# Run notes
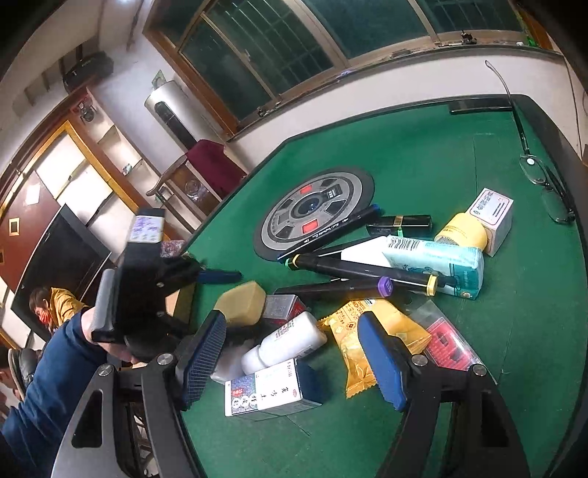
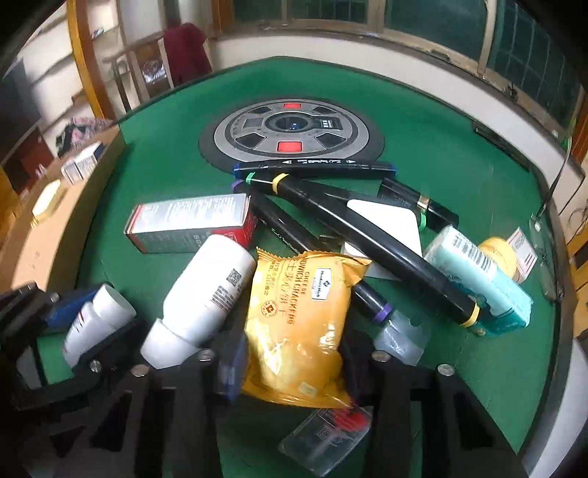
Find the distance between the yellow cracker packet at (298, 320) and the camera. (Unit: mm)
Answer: 91 mm
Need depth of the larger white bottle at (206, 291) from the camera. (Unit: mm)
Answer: 105 mm
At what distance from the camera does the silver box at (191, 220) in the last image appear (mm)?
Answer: 133 mm
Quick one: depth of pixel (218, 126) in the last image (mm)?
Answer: 256 mm
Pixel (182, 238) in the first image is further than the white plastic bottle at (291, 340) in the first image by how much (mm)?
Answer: 1895 mm
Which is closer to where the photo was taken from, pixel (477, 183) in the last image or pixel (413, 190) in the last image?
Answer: pixel (413, 190) in the last image
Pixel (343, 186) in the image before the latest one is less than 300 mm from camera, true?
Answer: nope
